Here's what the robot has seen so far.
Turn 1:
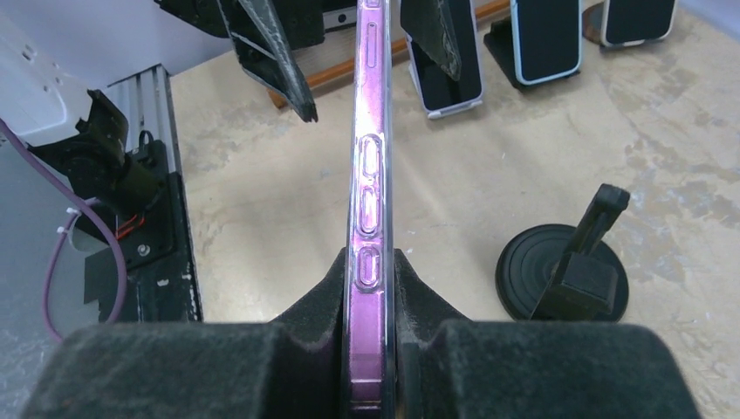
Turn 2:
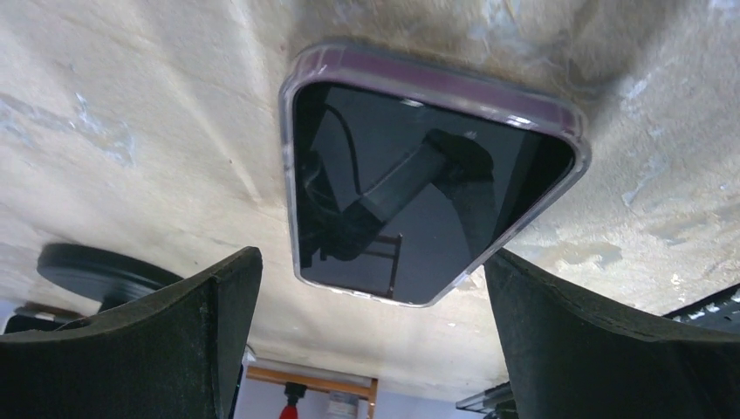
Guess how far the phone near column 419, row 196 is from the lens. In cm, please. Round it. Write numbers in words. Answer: Twelve centimetres
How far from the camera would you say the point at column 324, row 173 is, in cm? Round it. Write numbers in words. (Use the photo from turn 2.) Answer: Twelve centimetres
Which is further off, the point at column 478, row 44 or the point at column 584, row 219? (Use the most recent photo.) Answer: The point at column 584, row 219
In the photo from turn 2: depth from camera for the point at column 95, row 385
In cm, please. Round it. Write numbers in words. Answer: Six centimetres
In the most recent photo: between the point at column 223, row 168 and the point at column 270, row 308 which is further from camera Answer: The point at column 270, row 308
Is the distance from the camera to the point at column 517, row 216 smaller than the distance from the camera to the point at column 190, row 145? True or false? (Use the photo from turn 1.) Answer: True
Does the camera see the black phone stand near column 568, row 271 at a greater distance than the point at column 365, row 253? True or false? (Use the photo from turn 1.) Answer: True
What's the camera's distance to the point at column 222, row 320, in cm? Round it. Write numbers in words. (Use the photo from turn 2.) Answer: Eleven centimetres
